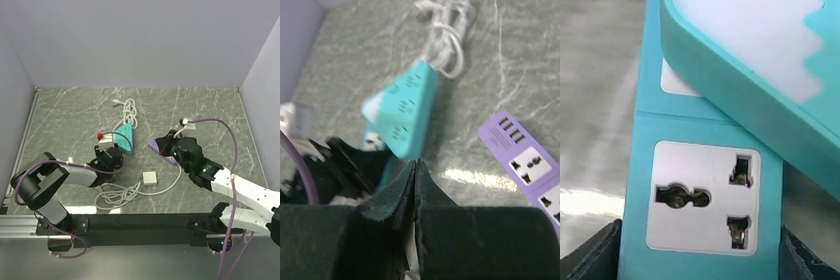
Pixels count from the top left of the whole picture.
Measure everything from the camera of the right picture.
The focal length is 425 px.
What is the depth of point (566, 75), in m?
0.167
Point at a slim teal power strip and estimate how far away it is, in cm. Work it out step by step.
Position in the image: (699, 194)
Opposite edges: (626, 203), (779, 219)
Apparent size = √((779 − 626)² + (219 − 203)²) = 154 px
Actual size ≈ 4.7 cm
Distance from the camera = focal length × actual size / apparent size = 425 × 4.7 / 154 = 13.0 cm
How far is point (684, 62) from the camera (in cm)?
11.8
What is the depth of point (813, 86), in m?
0.104
